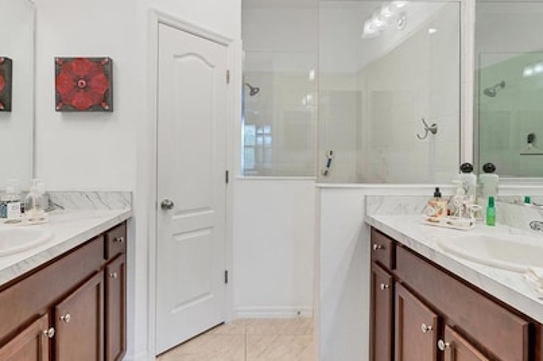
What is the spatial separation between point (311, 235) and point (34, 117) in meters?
2.02

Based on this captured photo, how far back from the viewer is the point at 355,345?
1967 mm

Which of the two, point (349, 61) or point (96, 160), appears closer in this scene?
point (96, 160)

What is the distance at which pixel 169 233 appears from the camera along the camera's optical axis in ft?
7.18

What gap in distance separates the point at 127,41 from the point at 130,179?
786mm

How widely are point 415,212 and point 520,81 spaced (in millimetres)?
760

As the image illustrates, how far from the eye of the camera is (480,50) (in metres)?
1.83

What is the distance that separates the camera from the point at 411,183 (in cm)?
209

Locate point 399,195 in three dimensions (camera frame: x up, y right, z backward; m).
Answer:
(-0.07, 0.66, -1.91)

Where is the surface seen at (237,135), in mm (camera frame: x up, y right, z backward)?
(337, -255, -2584)

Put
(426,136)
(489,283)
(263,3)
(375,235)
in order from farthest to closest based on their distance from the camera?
(263,3)
(426,136)
(375,235)
(489,283)

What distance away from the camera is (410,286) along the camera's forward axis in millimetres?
1498

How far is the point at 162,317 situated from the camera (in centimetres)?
218

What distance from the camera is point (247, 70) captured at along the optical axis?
3.02 metres

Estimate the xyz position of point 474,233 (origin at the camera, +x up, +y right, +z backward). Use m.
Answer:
(-0.21, 0.80, -1.49)

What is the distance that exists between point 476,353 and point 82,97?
80.6 inches

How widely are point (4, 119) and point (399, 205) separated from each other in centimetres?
209

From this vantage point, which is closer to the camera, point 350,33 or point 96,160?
point 96,160

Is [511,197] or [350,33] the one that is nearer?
[511,197]

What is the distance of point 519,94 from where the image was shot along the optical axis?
1.64m

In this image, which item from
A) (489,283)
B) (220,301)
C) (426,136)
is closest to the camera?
(489,283)

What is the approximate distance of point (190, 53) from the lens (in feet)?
7.33

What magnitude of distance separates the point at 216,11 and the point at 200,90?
59cm
